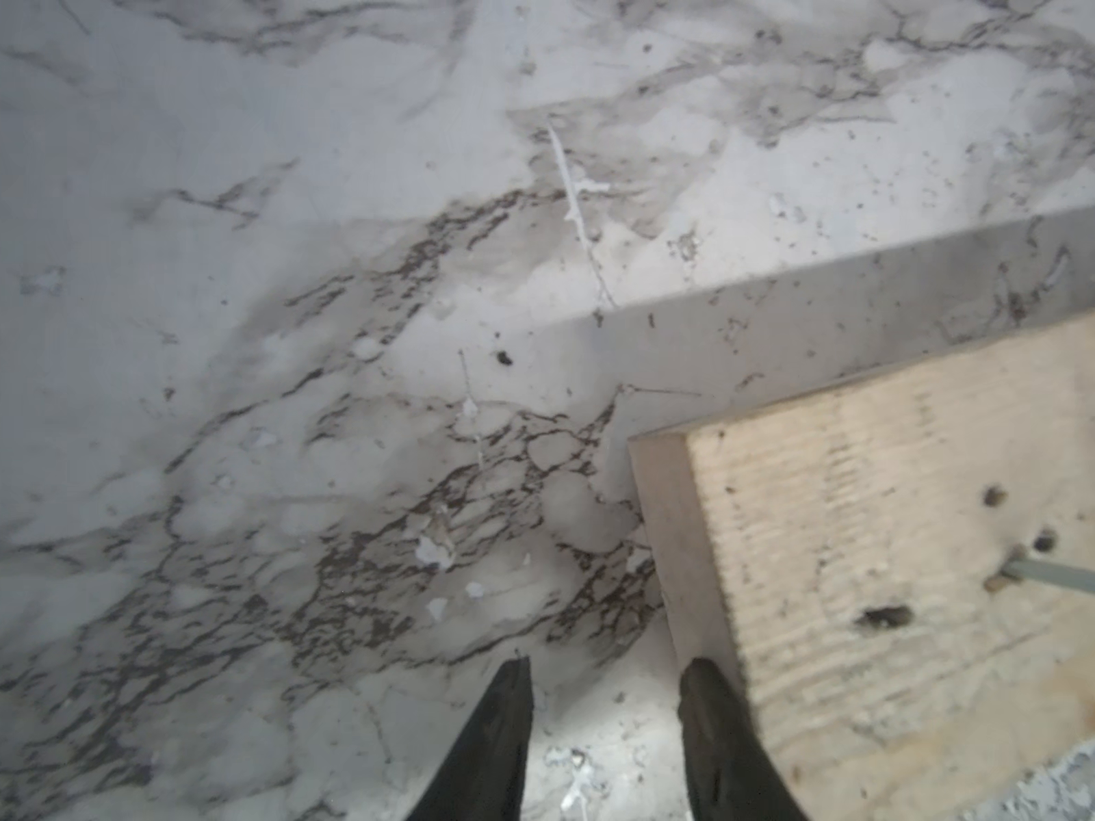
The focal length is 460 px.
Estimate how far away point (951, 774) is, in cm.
9.0
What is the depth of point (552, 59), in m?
0.12
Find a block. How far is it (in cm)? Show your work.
Position in the image: (932, 568)
Edge pixels: (933, 358), (1048, 760)
Apparent span = √((1048 − 933)² + (760 − 358)²) = 418 px
Real span ≈ 8.2 cm
Distance from the camera = focal length × real span ÷ apparent span = 460 × 8.2 ÷ 418 = 9.0 cm
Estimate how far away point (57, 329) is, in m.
0.10
